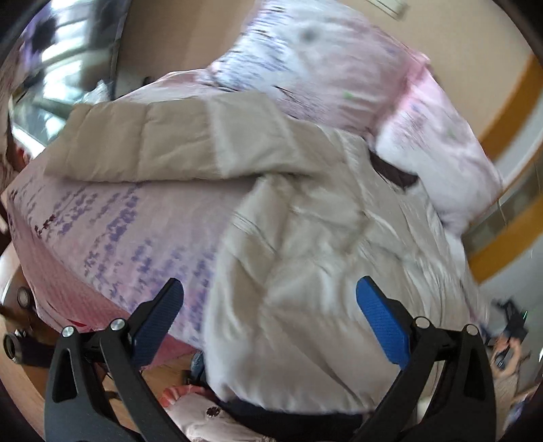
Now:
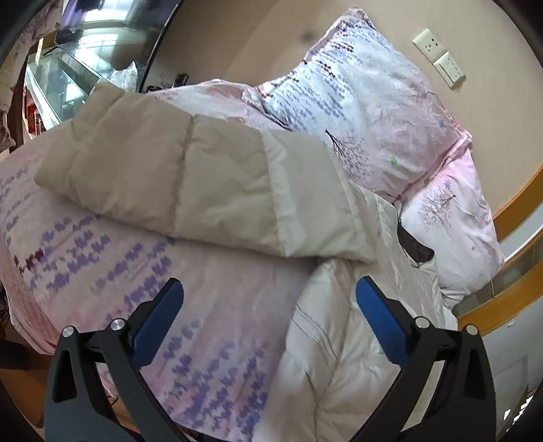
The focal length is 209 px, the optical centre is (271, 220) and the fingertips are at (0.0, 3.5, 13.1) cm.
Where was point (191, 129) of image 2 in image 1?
[146, 113]
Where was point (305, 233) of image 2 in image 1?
[238, 157]
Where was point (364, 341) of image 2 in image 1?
[310, 240]
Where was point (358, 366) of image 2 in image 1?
[305, 263]
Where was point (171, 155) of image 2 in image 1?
[131, 132]
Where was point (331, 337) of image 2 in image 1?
[263, 229]
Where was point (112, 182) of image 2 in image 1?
[95, 159]
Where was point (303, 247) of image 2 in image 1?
[236, 167]
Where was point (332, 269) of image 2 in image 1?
[267, 180]
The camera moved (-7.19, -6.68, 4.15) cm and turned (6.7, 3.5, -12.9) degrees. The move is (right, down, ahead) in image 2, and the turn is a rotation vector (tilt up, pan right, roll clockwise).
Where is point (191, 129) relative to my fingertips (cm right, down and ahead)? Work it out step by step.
In image 1: (146, 113)
Lens distortion: too large to triangulate
Depth by eye ≈ 20.3 cm
Right of the camera ≈ -8.9 cm
Down from the camera ≈ -10.2 cm
Offset = (right, down, depth) - fingertips = (-8.9, -10.2, 20.3) - (0.0, 3.5, 13.1) = (-8.9, -13.7, 7.2) cm
Would the fingertips close on that exact spot? no
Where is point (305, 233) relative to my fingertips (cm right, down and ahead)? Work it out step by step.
In image 1: (238, 157)
Lens distortion: small
Corrected for the turn = (238, 157) rotated by (-6.7, -3.5, 12.9) degrees = (238, 175)
Disparity in x = 238 - 305 = -67 px
Pixels from centre = 238 - 271 = -33 px
Depth = (focal length * move right - pixels from centre * move ahead) / disparity = (209 * (-7.19) - (-33) * 4.15) / (-67) = (-1502.71 - (-136.95)) / (-67) = -1365.76 / (-67) = 20.4 cm
Right of the camera = (x - centre x) * depth / focal length = (305 - 271) * 20.4 / 209 = 3.3 cm
Down from the camera = (y - centre y) * depth / focal length = (233 - 220) * 20.4 / 209 = 1.3 cm
Offset = (right, down, depth) - fingertips = (3.3, 1.3, 20.4) - (0.0, 3.5, 13.1) = (3.3, -2.2, 7.3) cm
Would the fingertips close on that exact spot? no
